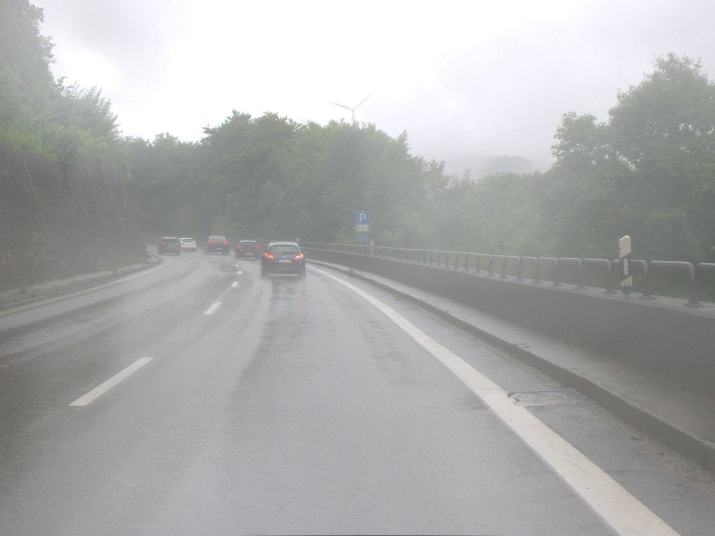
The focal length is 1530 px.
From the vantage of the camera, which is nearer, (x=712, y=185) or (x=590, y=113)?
(x=712, y=185)

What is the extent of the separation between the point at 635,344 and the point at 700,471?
21.9ft

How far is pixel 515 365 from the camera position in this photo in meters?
18.8

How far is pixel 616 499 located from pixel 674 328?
19.2 feet

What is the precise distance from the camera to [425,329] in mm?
26666

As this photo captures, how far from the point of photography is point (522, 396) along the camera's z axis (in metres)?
15.0

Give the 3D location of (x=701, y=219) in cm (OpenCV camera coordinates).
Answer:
(1343, -186, 5967)

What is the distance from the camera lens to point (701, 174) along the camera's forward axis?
193 feet

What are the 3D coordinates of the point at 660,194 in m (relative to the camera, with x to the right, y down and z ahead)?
(12.11, -2.89, 61.06)

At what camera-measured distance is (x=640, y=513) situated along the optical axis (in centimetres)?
855

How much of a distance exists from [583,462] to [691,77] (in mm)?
54601

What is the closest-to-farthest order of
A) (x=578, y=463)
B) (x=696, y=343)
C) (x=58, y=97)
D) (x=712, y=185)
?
(x=578, y=463)
(x=696, y=343)
(x=712, y=185)
(x=58, y=97)

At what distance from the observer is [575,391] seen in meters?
15.2

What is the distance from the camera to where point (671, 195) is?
197 feet

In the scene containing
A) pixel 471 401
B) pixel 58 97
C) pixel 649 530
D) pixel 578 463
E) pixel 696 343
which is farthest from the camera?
pixel 58 97

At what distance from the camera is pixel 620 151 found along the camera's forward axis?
6309 cm

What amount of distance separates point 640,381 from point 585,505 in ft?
20.2

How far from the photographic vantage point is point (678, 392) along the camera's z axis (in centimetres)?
1357

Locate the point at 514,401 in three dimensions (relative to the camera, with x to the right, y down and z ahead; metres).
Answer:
(1.48, 1.25, 14.48)

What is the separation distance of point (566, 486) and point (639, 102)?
185 ft

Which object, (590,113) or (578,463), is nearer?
(578,463)

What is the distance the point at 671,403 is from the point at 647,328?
3.64 metres

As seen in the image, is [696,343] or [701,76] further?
[701,76]
